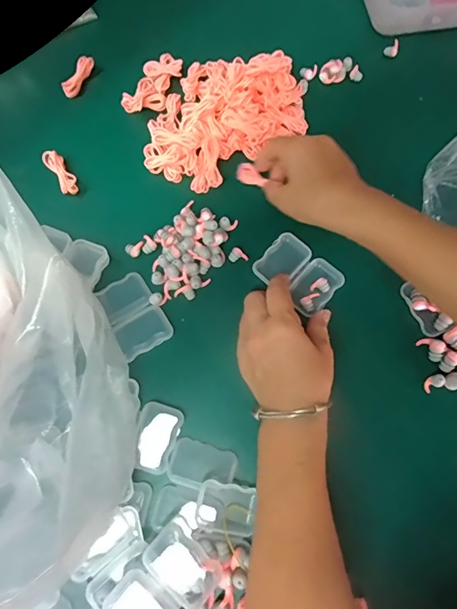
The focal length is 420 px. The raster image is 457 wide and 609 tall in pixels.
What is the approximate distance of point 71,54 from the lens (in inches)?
19.29

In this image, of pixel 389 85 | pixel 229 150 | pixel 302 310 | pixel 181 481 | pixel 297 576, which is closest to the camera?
pixel 297 576

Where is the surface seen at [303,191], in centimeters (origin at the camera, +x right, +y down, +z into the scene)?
(6.4, -9.7, 36.2)

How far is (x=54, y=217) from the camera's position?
1.378ft

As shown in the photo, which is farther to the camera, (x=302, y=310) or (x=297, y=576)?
(x=302, y=310)

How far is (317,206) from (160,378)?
202mm

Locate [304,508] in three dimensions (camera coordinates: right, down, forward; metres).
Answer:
(0.049, 0.130, 0.270)

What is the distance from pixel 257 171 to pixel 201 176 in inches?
2.30

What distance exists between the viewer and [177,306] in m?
0.402

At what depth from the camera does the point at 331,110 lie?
488 mm

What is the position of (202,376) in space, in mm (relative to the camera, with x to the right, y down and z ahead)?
(-24, 66, 387)

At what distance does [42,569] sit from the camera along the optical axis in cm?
30.9

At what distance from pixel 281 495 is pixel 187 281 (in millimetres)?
204

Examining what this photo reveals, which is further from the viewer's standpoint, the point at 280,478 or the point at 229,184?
the point at 229,184

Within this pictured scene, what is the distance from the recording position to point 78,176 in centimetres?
44.2

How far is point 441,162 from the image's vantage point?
40.5 centimetres

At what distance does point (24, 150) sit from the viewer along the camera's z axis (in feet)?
1.482

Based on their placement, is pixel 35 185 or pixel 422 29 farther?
pixel 422 29

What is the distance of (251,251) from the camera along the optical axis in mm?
418

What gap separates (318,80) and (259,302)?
28.7 centimetres

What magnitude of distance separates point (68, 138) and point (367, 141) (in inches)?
13.32

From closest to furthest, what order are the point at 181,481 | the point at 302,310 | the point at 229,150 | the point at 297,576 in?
the point at 297,576 → the point at 181,481 → the point at 302,310 → the point at 229,150

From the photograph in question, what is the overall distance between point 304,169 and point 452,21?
321 millimetres
